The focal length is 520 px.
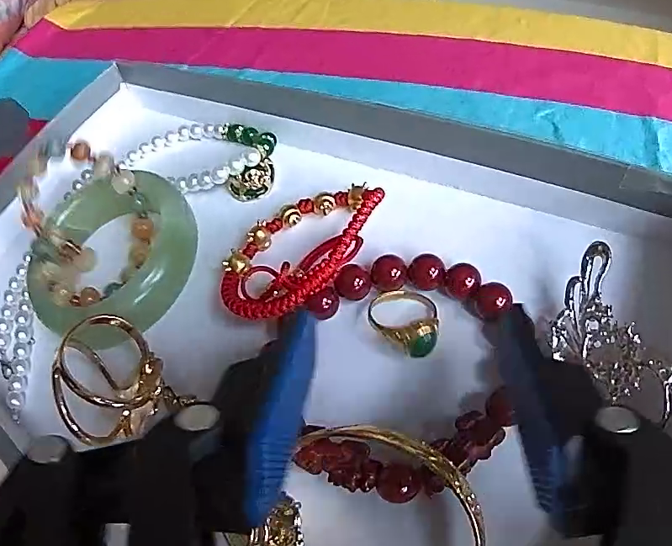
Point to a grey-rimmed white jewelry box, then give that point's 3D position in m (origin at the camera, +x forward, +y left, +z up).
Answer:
(404, 131), at (0.178, -0.024, 0.050)

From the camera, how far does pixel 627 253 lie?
149 millimetres

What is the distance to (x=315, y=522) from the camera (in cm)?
13.3

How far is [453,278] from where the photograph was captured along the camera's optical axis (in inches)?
6.05

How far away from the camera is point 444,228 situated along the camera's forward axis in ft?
0.576

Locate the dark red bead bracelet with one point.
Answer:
(430, 278)

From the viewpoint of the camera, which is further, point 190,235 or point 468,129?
point 190,235

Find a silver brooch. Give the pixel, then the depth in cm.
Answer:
[606, 337], 12.6 cm

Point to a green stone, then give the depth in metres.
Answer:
[404, 322], 0.160 metres

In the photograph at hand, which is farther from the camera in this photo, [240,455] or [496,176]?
[496,176]

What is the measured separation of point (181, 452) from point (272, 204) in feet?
0.450

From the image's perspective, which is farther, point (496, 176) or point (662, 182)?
point (496, 176)

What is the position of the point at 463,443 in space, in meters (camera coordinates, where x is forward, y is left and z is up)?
(0.125, -0.031, -0.044)

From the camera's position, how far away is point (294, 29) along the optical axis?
28.1 centimetres

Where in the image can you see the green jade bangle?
[169, 245]

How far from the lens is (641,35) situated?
0.212 meters

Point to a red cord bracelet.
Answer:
[304,257]

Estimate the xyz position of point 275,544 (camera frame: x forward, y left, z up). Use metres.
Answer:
(0.116, 0.017, -0.068)

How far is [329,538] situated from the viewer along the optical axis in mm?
130

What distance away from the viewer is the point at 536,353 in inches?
3.92

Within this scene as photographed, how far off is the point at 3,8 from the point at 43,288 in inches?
41.28

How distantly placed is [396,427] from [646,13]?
0.543 meters

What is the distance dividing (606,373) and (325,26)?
9.55 inches
